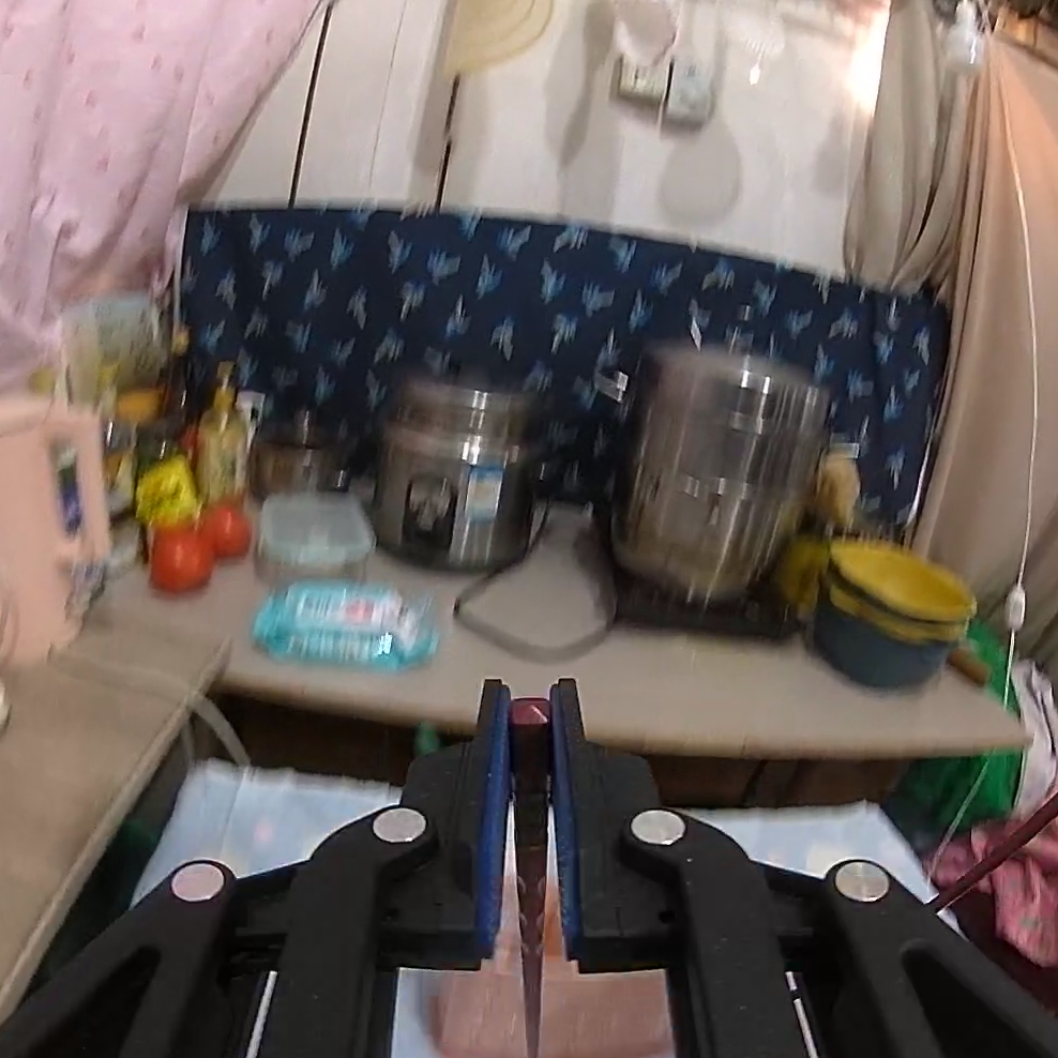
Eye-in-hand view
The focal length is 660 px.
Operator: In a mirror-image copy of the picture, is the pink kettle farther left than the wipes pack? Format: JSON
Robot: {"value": "no"}
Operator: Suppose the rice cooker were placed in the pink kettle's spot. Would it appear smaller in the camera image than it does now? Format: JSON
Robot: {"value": "no"}
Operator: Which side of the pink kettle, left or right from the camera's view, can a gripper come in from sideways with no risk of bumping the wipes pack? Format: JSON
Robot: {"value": "left"}
